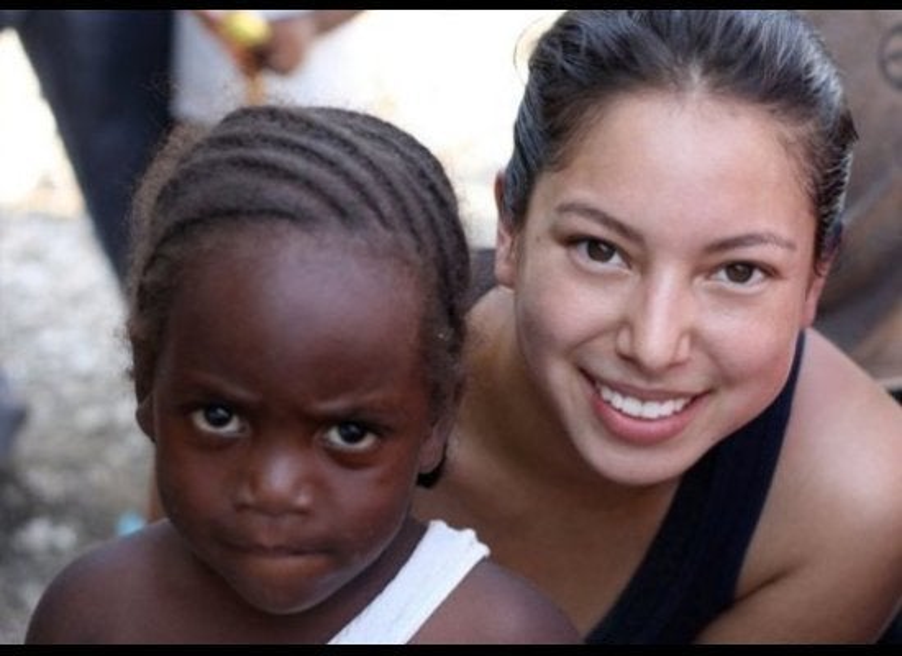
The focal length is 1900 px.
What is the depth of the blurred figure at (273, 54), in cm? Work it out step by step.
Edges: (174, 16), (359, 14)
Physical span ≈ 26.7 cm
Apparent span = √((359 - 174)² + (16 - 14)²) = 185 px
Distance from the camera = focal length · physical span / apparent span = 1900 · 26.7 / 185 = 274.2 cm
